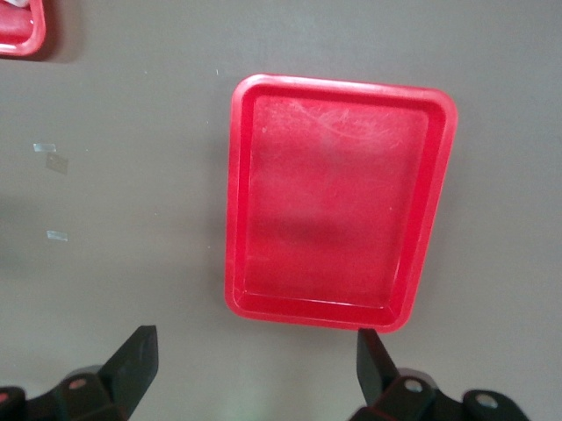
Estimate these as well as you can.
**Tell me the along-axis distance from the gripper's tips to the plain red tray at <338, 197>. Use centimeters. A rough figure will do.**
30 cm more.

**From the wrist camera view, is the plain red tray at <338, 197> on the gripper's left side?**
no

